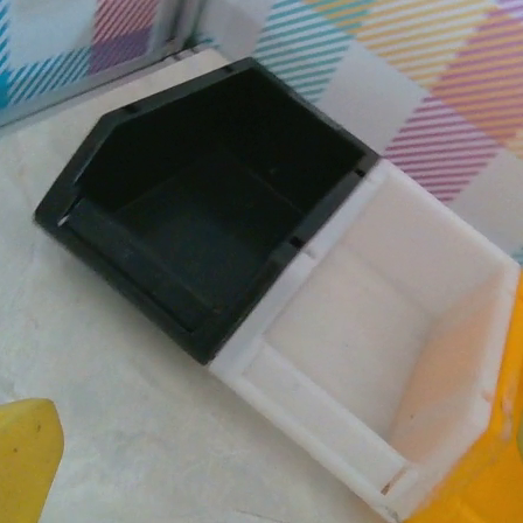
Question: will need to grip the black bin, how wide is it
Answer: 12.3 cm

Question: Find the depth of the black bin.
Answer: 23.5 cm

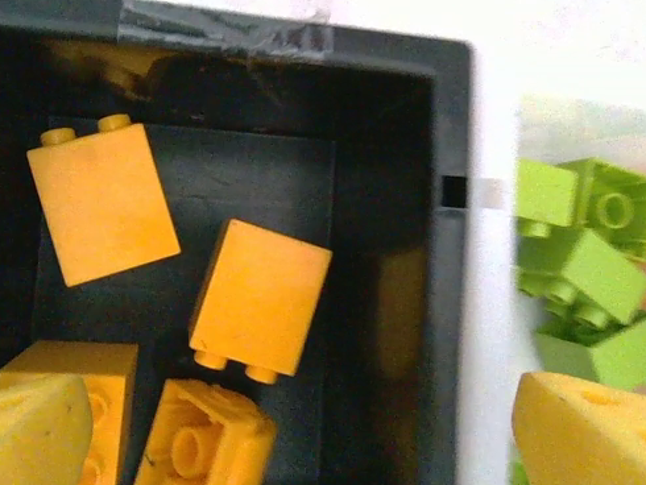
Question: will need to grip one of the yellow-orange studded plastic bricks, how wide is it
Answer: 3.1 cm

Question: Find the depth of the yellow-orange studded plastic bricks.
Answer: 13.9 cm

